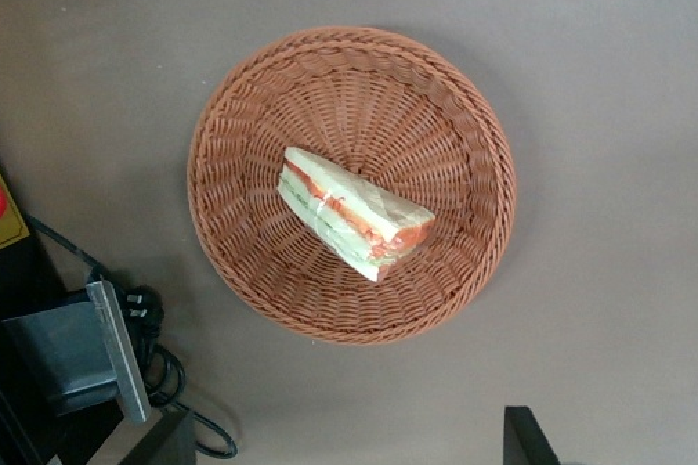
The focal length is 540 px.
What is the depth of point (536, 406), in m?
0.604
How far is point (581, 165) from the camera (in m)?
0.522
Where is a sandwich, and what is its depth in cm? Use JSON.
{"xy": [368, 226], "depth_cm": 42.3}
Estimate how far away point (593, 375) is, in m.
0.592
